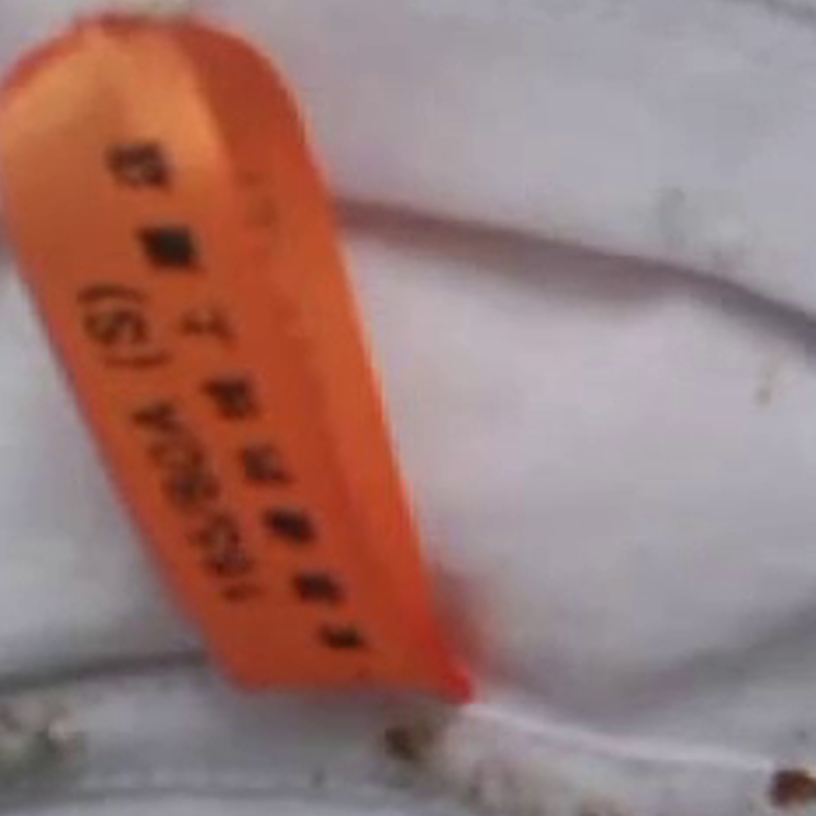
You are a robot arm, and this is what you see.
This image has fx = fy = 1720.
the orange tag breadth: 0.017 m
